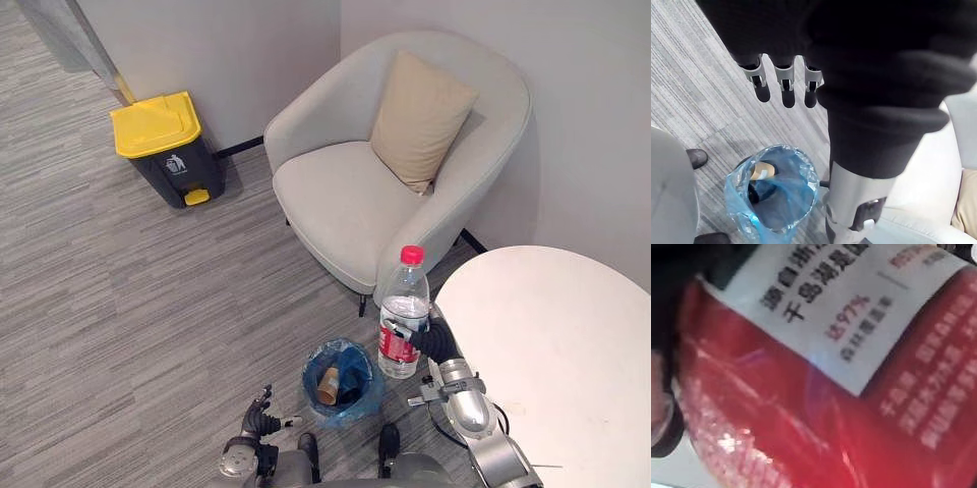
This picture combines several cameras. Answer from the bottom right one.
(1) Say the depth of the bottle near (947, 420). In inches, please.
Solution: about 2.3 in
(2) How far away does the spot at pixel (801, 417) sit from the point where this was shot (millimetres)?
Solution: about 66 mm
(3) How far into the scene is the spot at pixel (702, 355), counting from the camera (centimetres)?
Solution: about 7.5 cm
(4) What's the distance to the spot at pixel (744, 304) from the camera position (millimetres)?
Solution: about 71 mm
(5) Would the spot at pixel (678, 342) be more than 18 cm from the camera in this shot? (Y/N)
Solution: N
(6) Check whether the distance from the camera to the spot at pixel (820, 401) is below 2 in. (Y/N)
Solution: N
